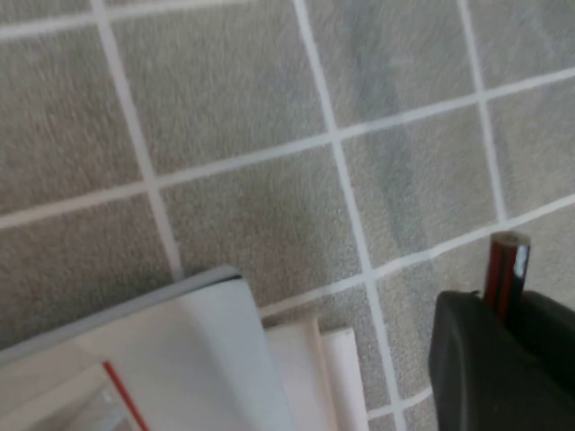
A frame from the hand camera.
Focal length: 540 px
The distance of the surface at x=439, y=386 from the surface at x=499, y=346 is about 2.5 cm.
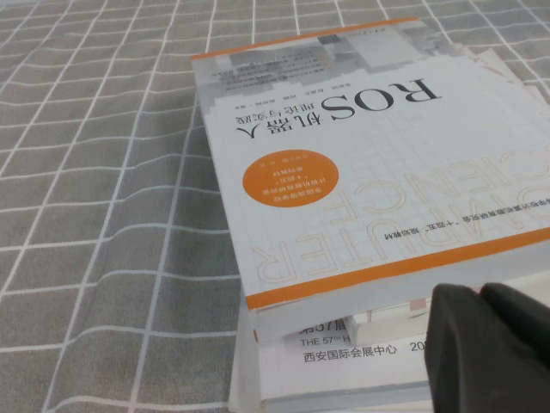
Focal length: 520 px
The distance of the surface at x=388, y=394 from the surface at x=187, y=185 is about 19.9 cm.
